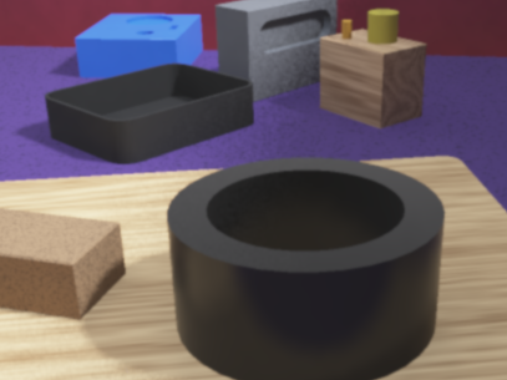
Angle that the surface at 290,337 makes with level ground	90 degrees
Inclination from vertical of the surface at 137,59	0 degrees
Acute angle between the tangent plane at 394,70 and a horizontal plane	90 degrees
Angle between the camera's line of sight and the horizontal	23 degrees
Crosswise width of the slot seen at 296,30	0.9 inches
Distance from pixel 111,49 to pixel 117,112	4.2 inches
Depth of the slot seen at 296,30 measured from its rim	0.3 inches
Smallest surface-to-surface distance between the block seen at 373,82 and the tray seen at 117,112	2.1 inches
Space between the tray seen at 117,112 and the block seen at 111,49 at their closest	2.2 inches
